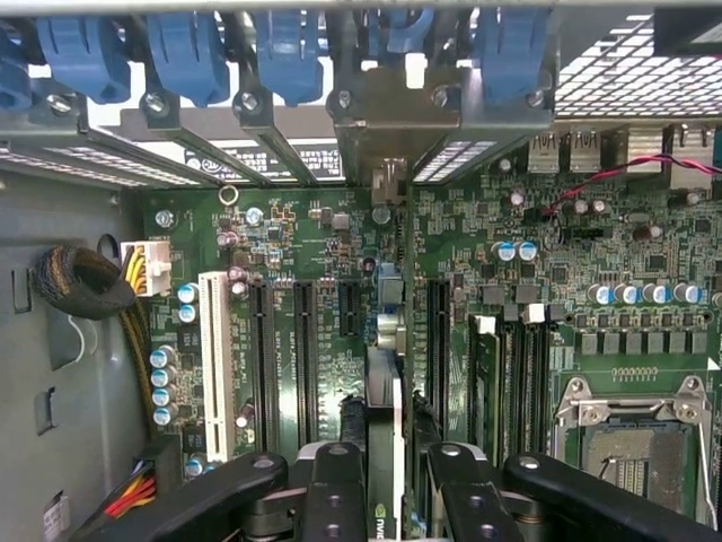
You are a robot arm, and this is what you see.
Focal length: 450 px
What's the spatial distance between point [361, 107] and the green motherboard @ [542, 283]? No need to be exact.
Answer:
Estimated: 15 cm.
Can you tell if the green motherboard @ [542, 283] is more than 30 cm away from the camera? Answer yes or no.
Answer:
No
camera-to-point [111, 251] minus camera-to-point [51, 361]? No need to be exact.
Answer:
4 cm behind.
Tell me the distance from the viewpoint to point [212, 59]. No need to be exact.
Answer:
Its depth is about 8 cm.
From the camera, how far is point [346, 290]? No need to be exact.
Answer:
The depth is 20 cm.
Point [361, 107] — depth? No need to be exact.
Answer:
About 10 cm.
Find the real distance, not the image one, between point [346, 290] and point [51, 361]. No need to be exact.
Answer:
Best guess: 12 cm.
